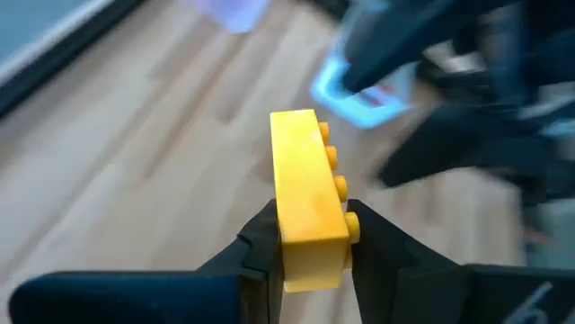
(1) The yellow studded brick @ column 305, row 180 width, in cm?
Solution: 2.4
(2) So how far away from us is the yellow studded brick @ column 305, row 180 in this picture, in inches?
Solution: 3.9
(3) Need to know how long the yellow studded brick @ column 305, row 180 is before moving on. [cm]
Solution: 7.1
